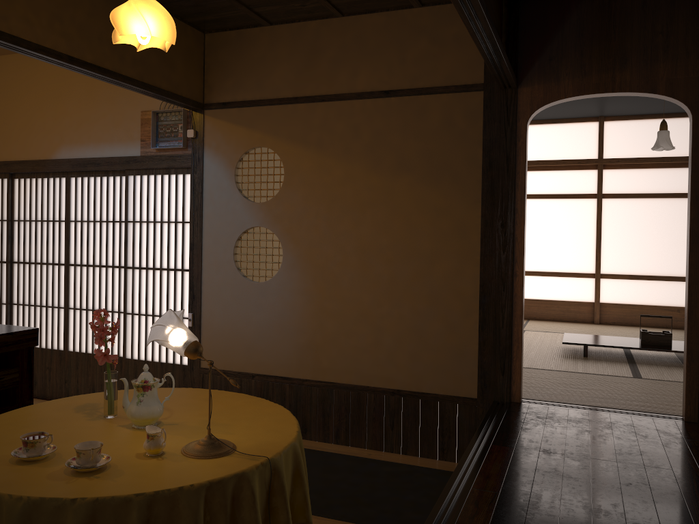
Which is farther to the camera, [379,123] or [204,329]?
[204,329]

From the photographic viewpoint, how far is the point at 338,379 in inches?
169

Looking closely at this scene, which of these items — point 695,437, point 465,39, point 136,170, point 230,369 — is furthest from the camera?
point 136,170

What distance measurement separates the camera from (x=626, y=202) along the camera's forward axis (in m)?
11.4

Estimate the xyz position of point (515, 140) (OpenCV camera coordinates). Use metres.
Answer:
(1.06, -0.66, 3.85)

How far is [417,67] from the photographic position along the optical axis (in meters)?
4.08

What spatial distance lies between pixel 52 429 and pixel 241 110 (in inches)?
111

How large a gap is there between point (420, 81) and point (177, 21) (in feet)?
5.99

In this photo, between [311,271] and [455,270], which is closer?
[455,270]

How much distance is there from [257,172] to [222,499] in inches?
158

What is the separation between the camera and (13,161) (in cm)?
542

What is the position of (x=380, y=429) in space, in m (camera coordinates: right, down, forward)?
(0.21, 1.28, 4.18)

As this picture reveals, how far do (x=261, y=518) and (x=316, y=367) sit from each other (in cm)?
227

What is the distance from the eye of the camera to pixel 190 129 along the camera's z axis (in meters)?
4.70

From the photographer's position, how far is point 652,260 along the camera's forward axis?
36.7 ft

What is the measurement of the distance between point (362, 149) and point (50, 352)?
3.36 m

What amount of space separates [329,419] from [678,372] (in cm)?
282

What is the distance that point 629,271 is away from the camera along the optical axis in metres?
11.3

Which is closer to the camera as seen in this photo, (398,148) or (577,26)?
(577,26)

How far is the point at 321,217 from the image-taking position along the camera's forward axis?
4343 millimetres

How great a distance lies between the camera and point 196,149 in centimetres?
471

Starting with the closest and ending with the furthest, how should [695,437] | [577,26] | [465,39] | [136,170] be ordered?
[695,437], [577,26], [465,39], [136,170]

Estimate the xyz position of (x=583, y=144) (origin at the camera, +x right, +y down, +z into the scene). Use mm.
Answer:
(4508, -1927, 11634)
